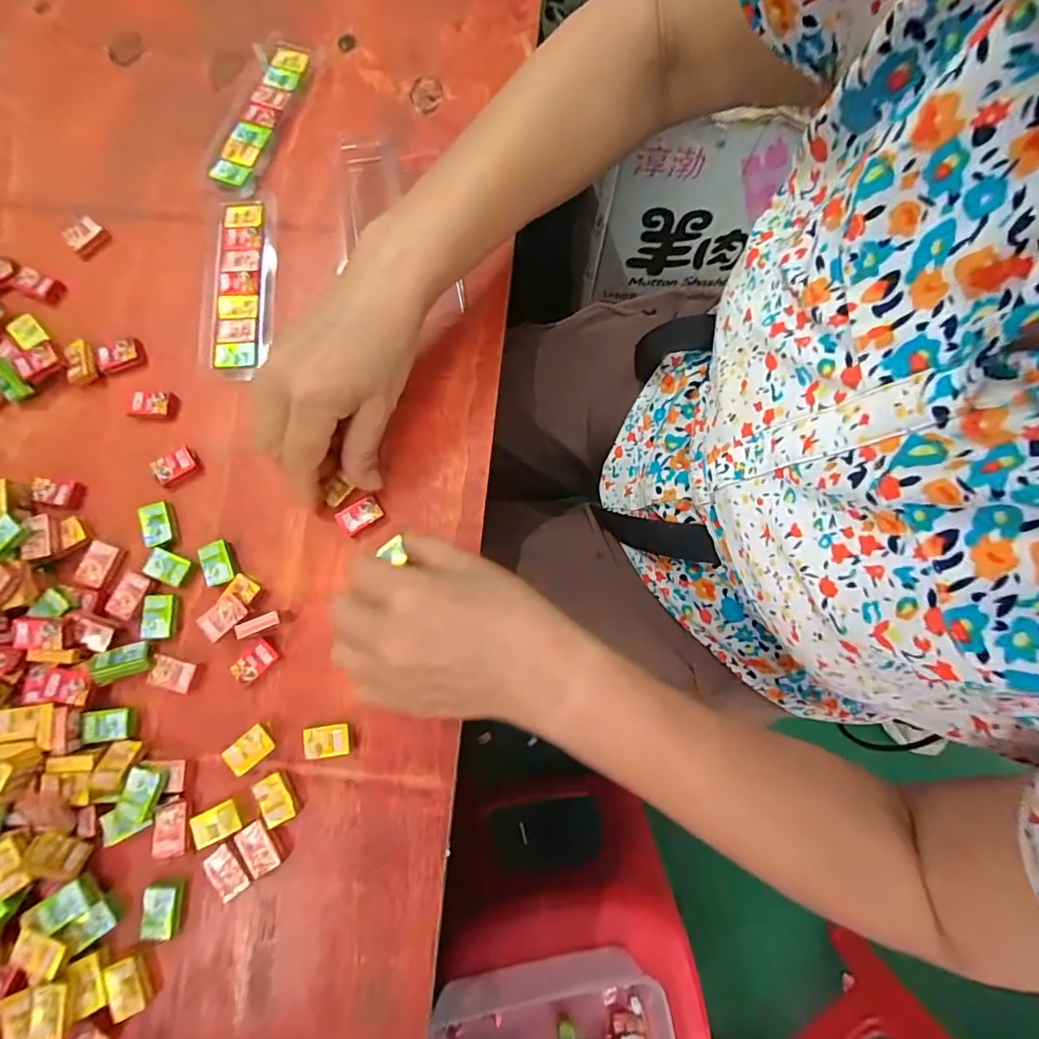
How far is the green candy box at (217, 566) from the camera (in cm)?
29.0
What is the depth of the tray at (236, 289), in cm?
32.5
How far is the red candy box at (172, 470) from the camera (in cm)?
30.0
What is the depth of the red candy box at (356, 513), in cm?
29.8
